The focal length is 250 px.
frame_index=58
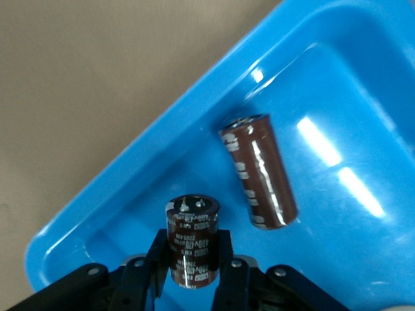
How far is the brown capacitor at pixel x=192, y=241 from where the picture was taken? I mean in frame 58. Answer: about 0.131 m
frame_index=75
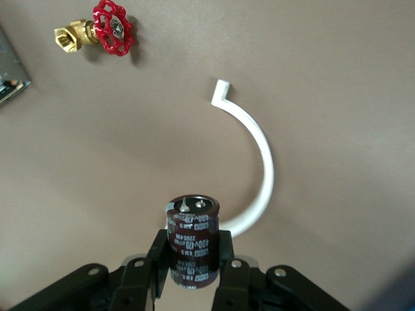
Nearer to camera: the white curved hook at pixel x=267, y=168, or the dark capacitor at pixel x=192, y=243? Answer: the dark capacitor
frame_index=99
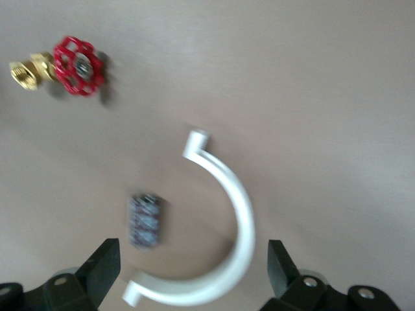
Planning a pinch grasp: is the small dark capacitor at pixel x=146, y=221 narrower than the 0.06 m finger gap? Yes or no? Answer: yes
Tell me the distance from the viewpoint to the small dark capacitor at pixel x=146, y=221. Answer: about 0.239 m
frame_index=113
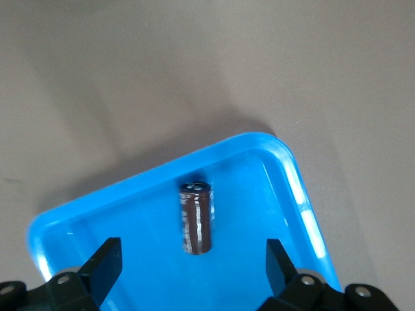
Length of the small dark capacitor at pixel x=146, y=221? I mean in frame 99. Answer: about 0.054 m
